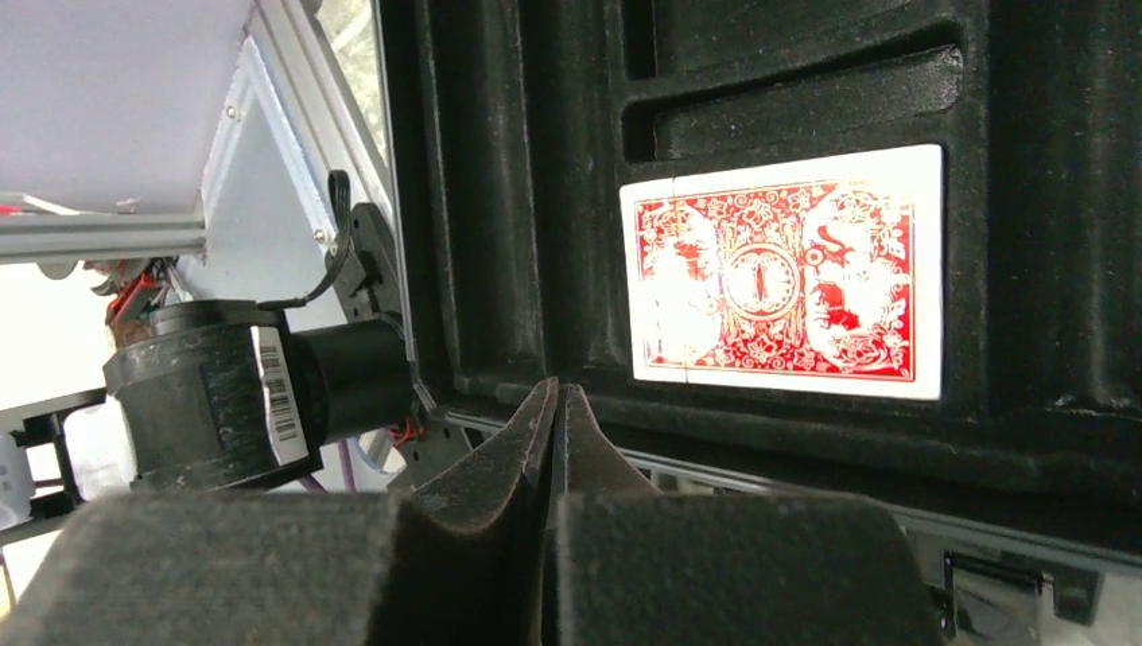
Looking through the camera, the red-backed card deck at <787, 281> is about 169 millimetres away.
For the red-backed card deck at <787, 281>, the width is 90 millimetres.
